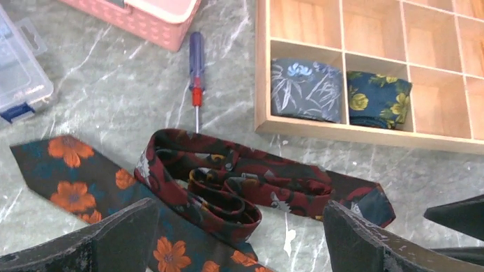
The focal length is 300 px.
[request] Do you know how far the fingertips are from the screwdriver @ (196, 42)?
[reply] From the end effector fingertips to the screwdriver @ (196, 42) it is 12.0 inches.
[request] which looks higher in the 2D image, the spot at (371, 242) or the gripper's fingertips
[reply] The gripper's fingertips are higher in the 2D image.
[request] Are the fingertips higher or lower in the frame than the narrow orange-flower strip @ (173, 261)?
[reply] In the frame, the fingertips appear higher than the narrow orange-flower strip @ (173, 261).
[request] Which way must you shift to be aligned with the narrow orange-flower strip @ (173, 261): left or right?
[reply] The narrow orange-flower strip @ (173, 261) lies to the gripper's left.
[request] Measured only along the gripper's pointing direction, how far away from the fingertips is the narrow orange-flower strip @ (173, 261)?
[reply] The forward offset of the narrow orange-flower strip @ (173, 261) from the gripper's fingertips along the gripper's axis is 1.8 inches.
